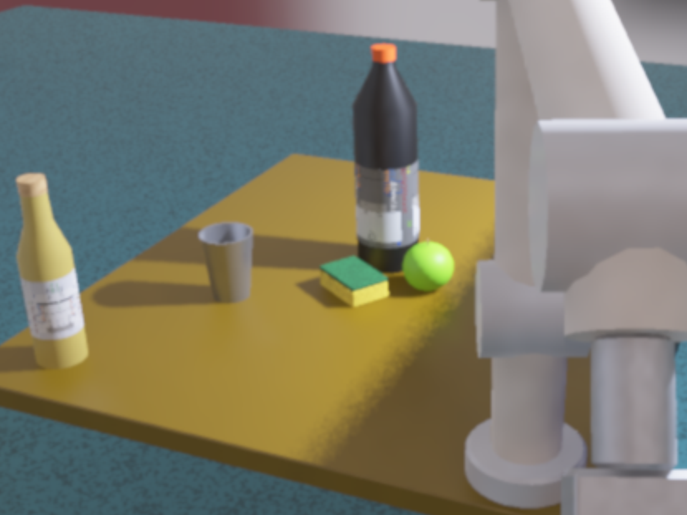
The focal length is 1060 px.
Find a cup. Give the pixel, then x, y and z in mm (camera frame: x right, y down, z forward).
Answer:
(227, 260), at (-150, 4, 1398)

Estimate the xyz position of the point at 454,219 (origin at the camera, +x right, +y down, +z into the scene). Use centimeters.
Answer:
(17.4, -6.0, 166.2)

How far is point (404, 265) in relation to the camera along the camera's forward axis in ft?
4.686

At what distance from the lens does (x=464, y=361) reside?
4.159 ft

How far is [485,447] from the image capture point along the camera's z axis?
1047 mm

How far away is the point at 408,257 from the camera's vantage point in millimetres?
1424

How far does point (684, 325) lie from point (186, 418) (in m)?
0.765

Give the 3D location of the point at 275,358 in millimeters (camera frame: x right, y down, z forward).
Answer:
(-81, 122, 1295)

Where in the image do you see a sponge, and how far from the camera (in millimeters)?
(353, 280), 1414 millimeters

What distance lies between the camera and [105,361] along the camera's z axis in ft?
4.288

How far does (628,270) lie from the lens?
0.519 m

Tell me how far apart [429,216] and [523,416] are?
717 millimetres

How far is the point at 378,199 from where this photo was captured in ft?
4.754

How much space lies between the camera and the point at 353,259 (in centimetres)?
147.5

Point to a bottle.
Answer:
(386, 166)
